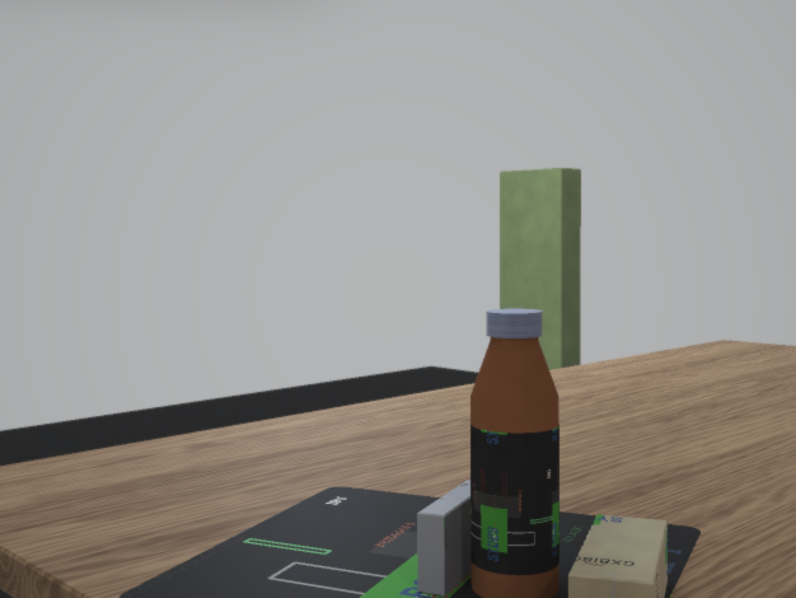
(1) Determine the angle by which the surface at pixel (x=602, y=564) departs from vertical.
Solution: Approximately 90 degrees.
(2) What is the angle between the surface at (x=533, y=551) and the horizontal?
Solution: Approximately 90 degrees.
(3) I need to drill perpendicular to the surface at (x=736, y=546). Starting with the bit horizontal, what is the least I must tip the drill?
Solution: Approximately 90 degrees.
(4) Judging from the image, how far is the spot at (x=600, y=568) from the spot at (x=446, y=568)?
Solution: Approximately 9 centimeters.
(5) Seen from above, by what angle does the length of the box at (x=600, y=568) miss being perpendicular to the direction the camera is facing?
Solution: Approximately 71 degrees.
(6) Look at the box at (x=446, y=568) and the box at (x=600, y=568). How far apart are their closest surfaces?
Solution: Approximately 7 centimeters.
